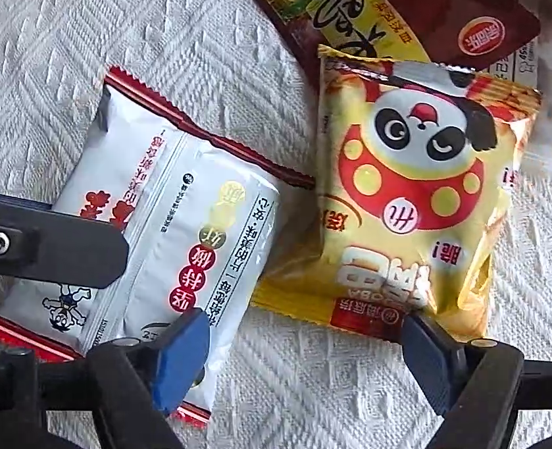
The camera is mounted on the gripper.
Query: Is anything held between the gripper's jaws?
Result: No, nothing
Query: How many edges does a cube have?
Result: A cube has 12 edges.
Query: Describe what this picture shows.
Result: Open gripper jaws are over a few snack packets on a white patterned cloth, including a white and red one and a yellow one with a cartoon panda.
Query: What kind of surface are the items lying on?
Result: White textured fabric
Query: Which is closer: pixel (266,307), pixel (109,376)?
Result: pixel (109,376)
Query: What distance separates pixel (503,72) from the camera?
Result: 7.1 inches
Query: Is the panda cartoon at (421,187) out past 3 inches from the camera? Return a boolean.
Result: true
